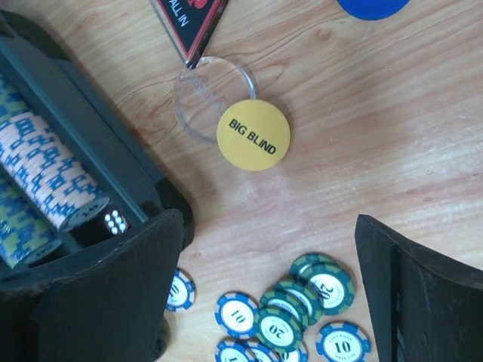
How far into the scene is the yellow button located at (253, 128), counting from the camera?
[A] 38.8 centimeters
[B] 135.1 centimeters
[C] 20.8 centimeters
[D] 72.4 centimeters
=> C
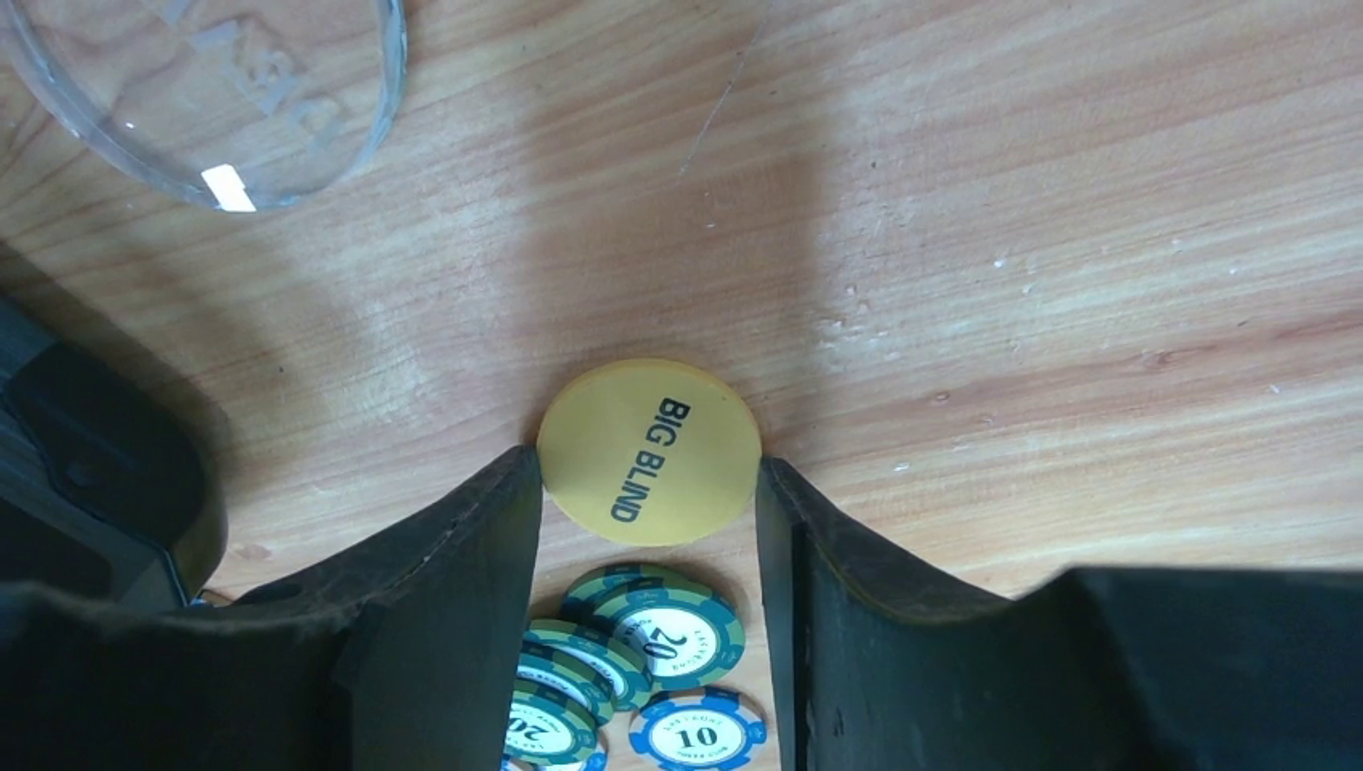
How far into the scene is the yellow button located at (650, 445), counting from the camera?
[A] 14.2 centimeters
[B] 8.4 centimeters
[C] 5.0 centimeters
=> A
